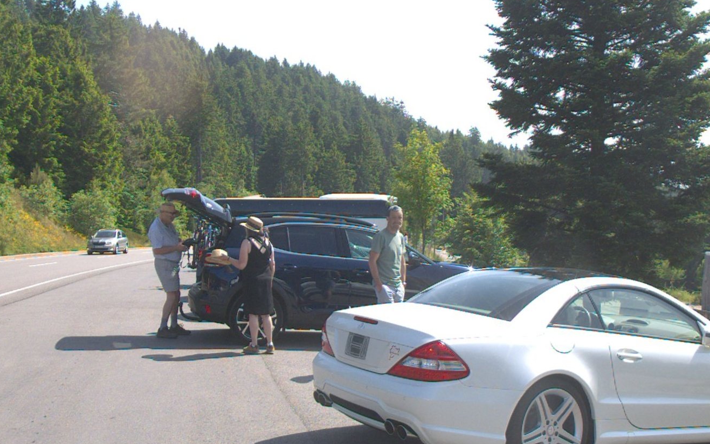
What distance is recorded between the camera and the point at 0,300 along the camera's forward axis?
1674cm

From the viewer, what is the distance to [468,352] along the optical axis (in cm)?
545

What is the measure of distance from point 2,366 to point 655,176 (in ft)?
46.5

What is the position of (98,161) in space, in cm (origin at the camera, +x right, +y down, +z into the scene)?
(-2343, -529, 7836)

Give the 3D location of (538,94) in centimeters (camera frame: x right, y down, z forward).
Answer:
(425, -281, 2058)

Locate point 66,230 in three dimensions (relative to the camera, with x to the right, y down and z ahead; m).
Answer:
(-23.03, 0.66, 68.16)

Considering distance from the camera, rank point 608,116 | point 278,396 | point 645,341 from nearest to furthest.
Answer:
point 645,341, point 278,396, point 608,116

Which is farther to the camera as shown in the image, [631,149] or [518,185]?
[518,185]

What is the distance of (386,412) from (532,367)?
97 cm

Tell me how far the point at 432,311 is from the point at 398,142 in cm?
2157

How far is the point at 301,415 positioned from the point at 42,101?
7362 cm

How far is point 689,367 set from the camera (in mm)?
6256

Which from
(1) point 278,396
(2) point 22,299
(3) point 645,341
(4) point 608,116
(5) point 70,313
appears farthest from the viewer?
(4) point 608,116

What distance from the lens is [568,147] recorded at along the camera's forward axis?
19.1 meters

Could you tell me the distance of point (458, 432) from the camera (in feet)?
17.6

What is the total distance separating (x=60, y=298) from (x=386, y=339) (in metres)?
12.8

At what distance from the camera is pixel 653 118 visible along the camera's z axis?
19903mm

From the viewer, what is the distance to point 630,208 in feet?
61.9

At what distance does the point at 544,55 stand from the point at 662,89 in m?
2.68

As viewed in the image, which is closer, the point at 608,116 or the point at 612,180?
the point at 612,180

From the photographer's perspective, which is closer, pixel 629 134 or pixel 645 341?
pixel 645 341

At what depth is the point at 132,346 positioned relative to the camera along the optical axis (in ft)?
35.3

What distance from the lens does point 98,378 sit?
339 inches
